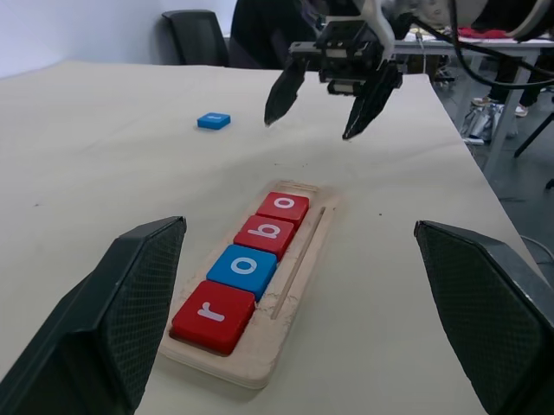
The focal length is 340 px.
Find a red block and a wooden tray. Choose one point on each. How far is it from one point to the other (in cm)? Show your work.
Red block: pixel (212, 319), depth ≈ 14.3 cm
Wooden tray: pixel (248, 367), depth ≈ 13.1 cm
Difference across the image ≈ 2.2 cm
Depth difference = 14.3 - 13.1 = 1.2 cm
Distance = sqrt(difference across the image^2 + depth difference^2) = sqrt(2.2^2 + 1.2^2) = 2.5 cm
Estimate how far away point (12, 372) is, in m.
0.052
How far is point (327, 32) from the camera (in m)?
0.267
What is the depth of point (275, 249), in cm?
18.6
